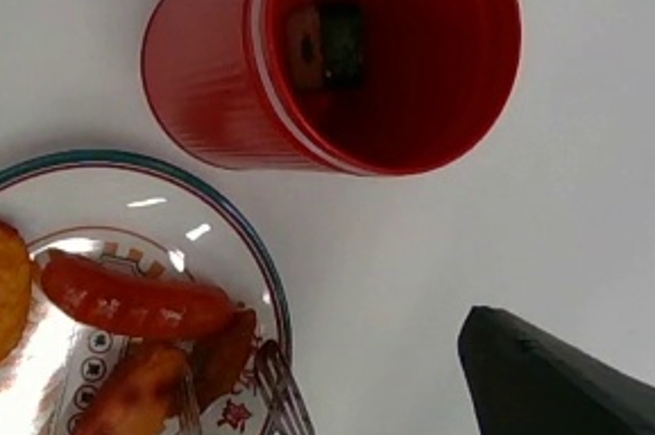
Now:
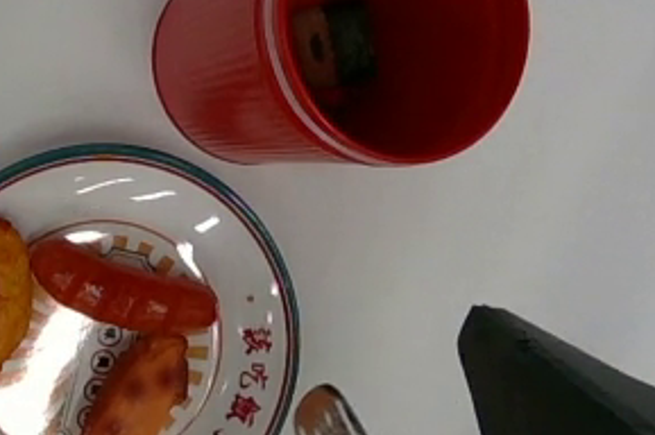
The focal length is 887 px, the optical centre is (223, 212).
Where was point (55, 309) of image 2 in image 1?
[46, 315]
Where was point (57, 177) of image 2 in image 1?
[52, 182]
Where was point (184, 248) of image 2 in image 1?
[176, 255]
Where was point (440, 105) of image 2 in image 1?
[432, 113]
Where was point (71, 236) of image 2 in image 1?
[65, 242]
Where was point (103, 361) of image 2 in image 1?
[93, 368]
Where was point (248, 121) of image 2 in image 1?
[236, 128]
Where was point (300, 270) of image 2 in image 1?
[291, 279]
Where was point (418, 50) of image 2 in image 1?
[409, 57]
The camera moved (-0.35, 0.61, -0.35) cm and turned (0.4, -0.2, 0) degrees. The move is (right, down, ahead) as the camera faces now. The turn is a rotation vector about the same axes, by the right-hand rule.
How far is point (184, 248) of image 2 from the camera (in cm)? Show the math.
Match in image 1: (176, 255)
Lens distortion: small
Without the rotation = (176, 255) rotated by (-0.4, 0.2, 0) degrees = (179, 261)
Disparity in y = 261 - 248 = 13 px
Pixels from centre = 261 - 212 = 49 px
Depth = (focal length * move down - pixels from centre * move ahead) / disparity = (887 * 0.61 - 49 * (-0.35)) / 13 = (541.07 - (-17.15)) / 13 = 558.22 / 13 = 42.9 cm
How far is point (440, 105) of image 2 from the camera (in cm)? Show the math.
Match in image 1: (432, 113)
Lens distortion: small
Without the rotation = (432, 113) rotated by (-0.4, 0.2, 0) degrees = (435, 119)
Disparity in y = 119 - 105 = 14 px
Pixels from centre = 119 - 212 = -93 px
Depth = (focal length * move down - pixels from centre * move ahead) / disparity = (887 * 0.61 - (-93) * (-0.35)) / 14 = (541.07 - 32.55) / 14 = 508.52 / 14 = 36.3 cm
